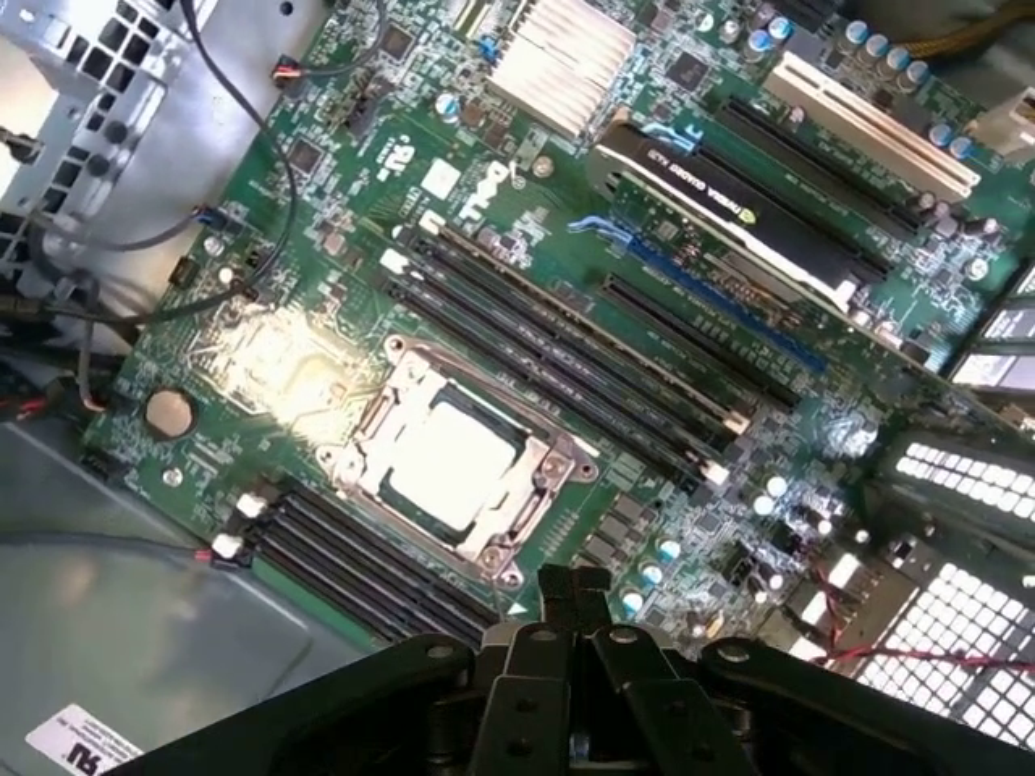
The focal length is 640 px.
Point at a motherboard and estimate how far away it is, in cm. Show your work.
Position in the image: (631, 265)
Opposite edges: (195, 317), (969, 329)
Size in the image = sqrt((969 - 195)^2 + (329 - 317)^2) = 774 px
Real size ≈ 32.1 cm
Distance from the camera = focal length * real size / size in the image = 640 * 32.1 / 774 = 26.5 cm
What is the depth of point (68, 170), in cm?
27.1
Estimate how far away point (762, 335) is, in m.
0.25
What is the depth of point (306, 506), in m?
0.27
